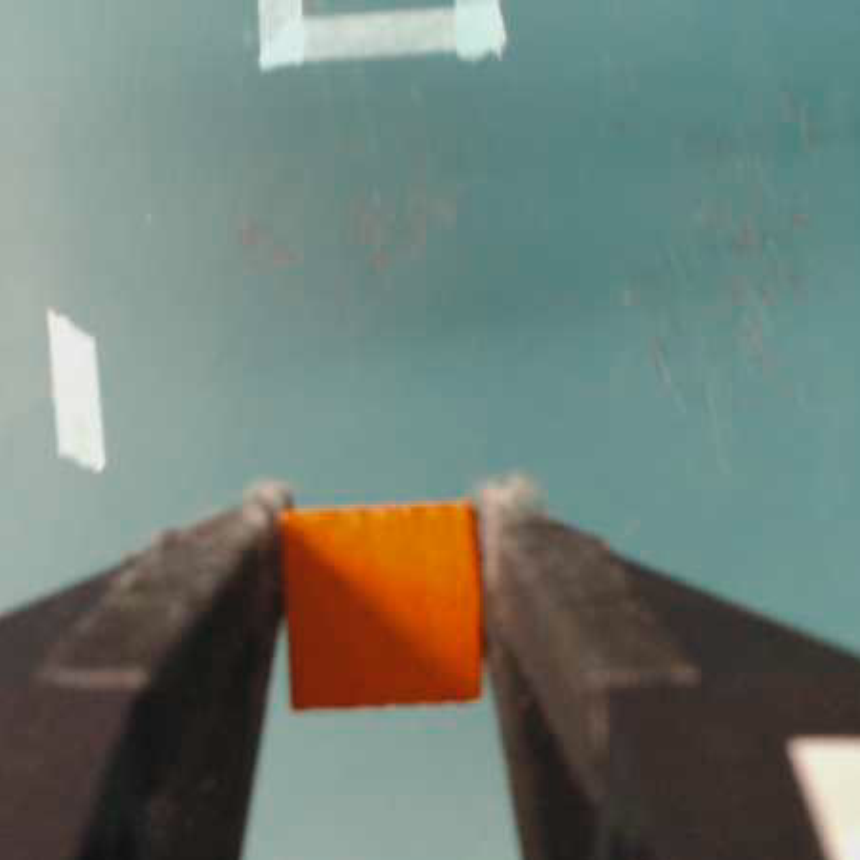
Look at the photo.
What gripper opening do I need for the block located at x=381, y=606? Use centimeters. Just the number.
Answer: 2.4
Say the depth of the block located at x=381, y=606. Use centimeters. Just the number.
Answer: 15.1
